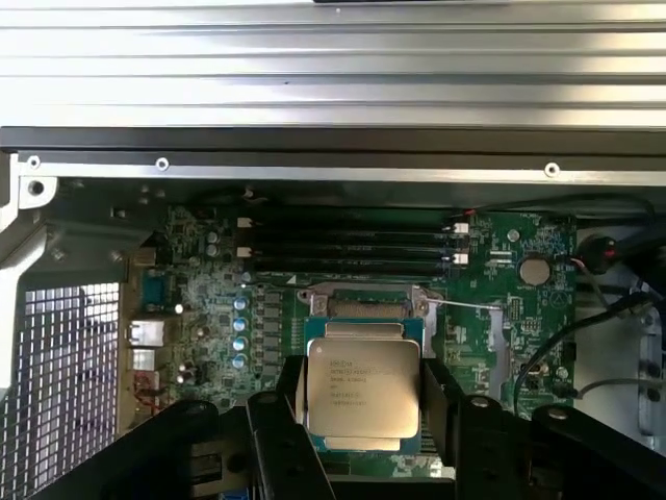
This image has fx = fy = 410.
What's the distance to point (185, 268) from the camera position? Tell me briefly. Seen from the camera, point (185, 268) lies at a depth of 12in.
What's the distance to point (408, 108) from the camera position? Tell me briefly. Seen from the camera, point (408, 108) lies at a depth of 12in.
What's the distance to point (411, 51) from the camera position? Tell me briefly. Seen from the camera, point (411, 51) lies at a depth of 12in.
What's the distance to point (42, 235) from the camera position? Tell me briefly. Seen from the camera, point (42, 235) lies at a depth of 7in.
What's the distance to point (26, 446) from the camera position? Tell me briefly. Seen from the camera, point (26, 446) lies at a depth of 7in.
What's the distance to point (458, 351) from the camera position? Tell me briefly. Seen from the camera, point (458, 351) lies at a depth of 11in.
